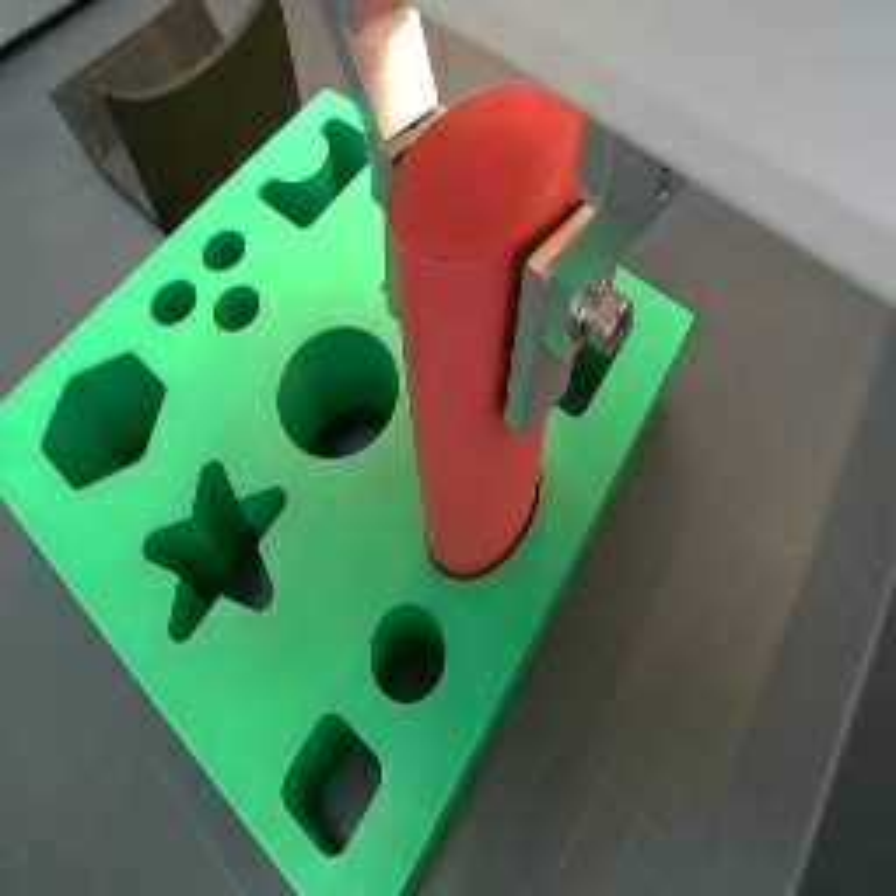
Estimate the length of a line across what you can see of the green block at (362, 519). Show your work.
Physical size ≈ 23.0 cm
Endpoints: (68, 339), (539, 628)
Apparent size = √((539 − 68)² + (628 − 339)²) = 553 px
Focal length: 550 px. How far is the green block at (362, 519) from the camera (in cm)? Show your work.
Depth = focal length × physical size / apparent size = 550 × 23.0 / 553 = 22.9 cm
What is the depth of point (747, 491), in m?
0.261
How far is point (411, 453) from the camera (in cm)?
22.0
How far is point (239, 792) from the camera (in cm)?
17.3
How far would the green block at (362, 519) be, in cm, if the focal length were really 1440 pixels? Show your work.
Depth = focal length × physical size / apparent size = 1440 × 23.0 / 553 = 59.9 cm
